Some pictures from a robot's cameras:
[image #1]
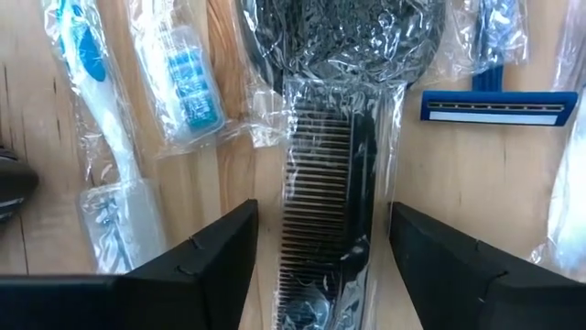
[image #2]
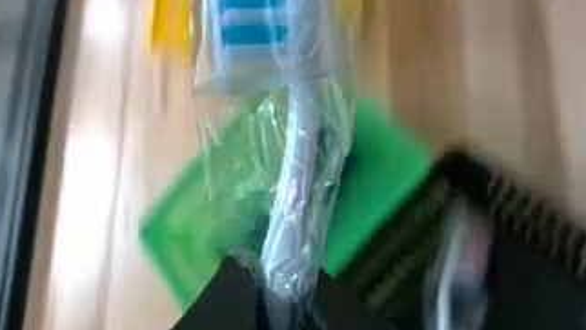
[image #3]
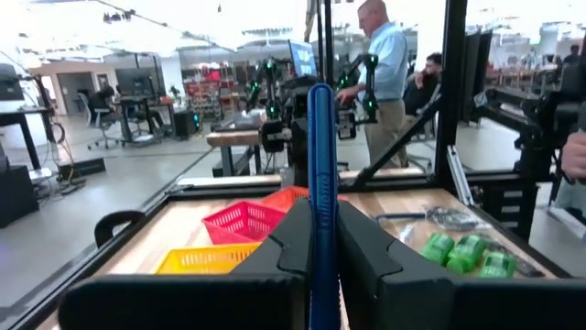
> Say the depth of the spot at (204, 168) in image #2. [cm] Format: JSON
{"answer_cm": 37.9}
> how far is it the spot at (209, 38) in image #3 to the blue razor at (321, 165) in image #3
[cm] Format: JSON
{"answer_cm": 513.2}
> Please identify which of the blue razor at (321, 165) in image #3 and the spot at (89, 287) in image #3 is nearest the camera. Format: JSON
{"answer": "spot at (89, 287) in image #3"}
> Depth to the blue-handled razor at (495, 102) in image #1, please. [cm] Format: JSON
{"answer_cm": 9.5}
